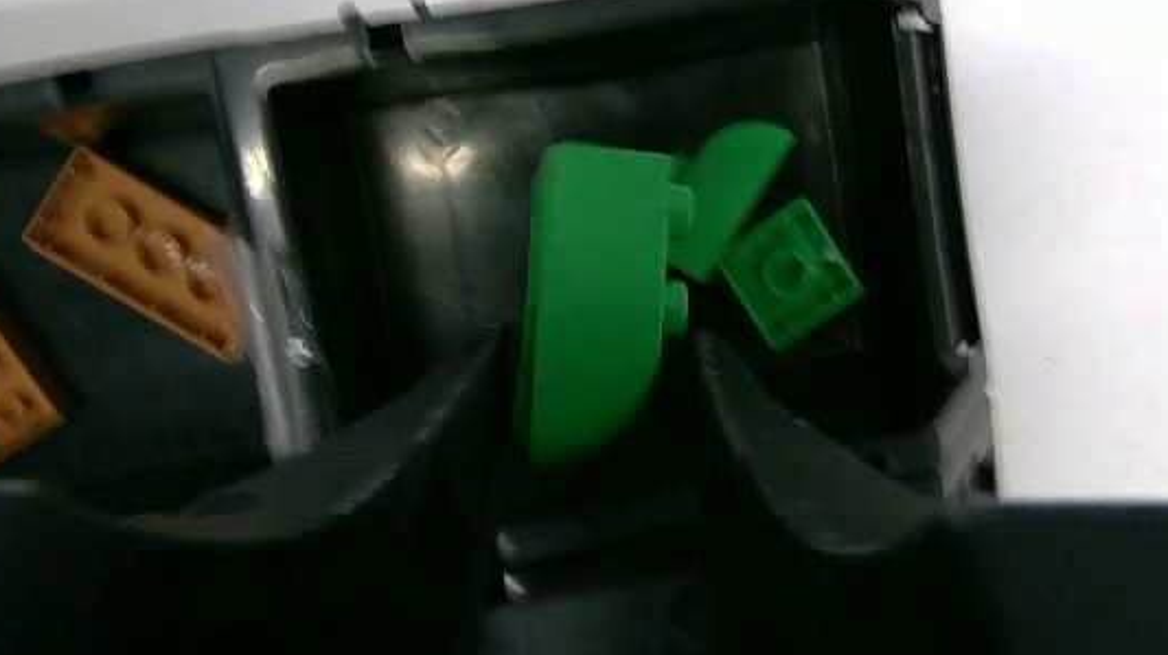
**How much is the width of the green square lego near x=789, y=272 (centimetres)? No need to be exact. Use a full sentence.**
The real width of the green square lego near x=789, y=272 is roughly 3 cm.

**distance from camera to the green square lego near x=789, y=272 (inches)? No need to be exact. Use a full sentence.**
The distance from the camera to the green square lego near x=789, y=272 is 10 in.

